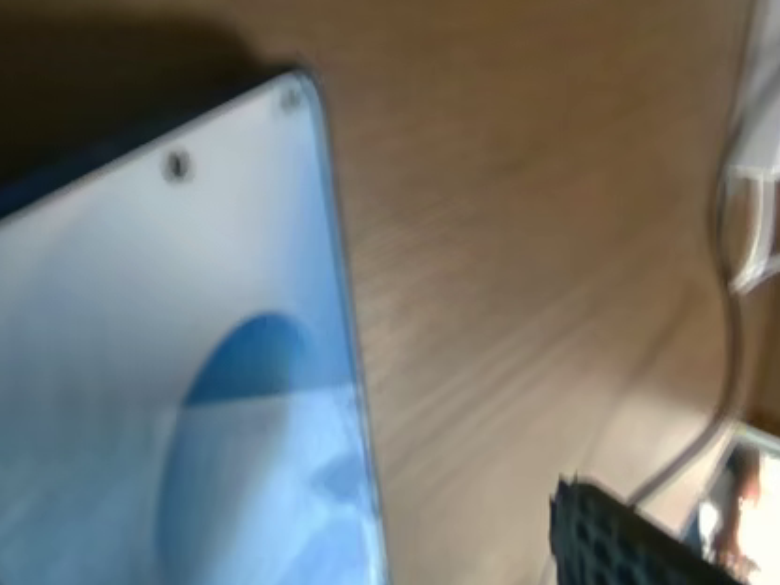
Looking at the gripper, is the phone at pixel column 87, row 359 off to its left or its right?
left
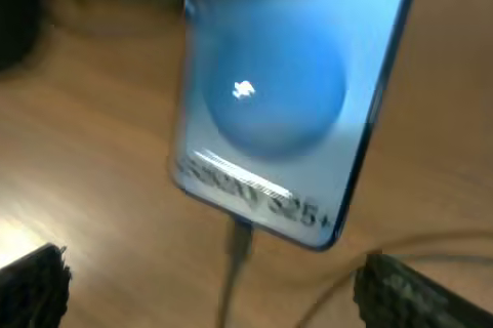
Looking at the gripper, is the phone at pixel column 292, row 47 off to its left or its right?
right
